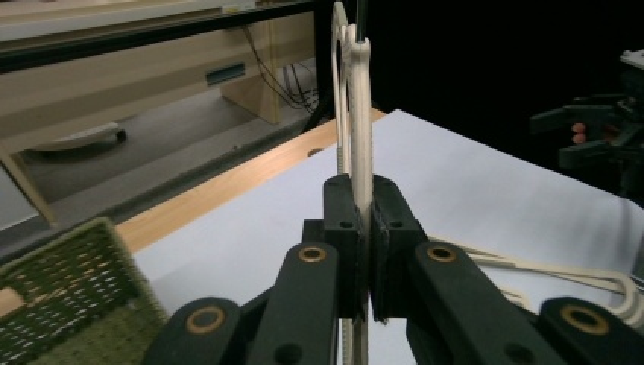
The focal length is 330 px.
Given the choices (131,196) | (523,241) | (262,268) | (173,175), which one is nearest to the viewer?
(262,268)

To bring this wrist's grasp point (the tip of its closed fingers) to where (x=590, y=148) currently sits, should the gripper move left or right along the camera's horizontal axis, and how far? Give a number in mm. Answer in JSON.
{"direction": "right", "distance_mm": 269}

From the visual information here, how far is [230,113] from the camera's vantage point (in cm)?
202.2

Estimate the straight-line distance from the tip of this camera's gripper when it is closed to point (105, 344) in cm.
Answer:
37.5

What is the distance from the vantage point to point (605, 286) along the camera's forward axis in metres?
0.418

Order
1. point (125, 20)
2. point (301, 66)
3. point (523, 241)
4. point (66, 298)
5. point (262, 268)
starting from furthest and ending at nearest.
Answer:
1. point (301, 66)
2. point (125, 20)
3. point (523, 241)
4. point (262, 268)
5. point (66, 298)

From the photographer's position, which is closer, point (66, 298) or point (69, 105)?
point (66, 298)

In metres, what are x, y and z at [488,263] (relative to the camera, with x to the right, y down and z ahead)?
(0.225, 0.110, 0.445)

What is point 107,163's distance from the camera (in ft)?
5.294

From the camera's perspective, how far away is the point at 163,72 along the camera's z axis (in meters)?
1.374

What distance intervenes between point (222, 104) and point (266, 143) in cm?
57.1

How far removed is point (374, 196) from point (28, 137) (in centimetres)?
150.1

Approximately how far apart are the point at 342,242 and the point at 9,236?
1.644 meters

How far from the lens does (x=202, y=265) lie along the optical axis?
1.437 ft

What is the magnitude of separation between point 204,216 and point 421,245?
1.576 ft

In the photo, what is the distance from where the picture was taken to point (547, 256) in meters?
0.455

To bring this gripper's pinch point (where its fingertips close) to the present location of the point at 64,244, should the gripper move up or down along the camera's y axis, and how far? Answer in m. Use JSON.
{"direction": "down", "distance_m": 0.052}

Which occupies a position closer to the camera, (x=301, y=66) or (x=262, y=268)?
(x=262, y=268)

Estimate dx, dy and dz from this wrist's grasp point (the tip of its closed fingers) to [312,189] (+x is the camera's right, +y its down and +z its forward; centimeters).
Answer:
(-2.7, 0.4, 44.9)

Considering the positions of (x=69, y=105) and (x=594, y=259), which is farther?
(x=69, y=105)

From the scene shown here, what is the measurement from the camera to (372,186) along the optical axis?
0.331ft

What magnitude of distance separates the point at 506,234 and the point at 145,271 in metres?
0.510

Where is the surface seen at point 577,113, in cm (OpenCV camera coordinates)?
(31.2, -8.4, 39.8)

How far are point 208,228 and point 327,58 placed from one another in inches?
50.50

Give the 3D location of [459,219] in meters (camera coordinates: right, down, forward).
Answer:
(0.212, 0.058, 0.509)

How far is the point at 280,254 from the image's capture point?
453 mm

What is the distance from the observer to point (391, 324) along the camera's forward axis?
1.237 feet
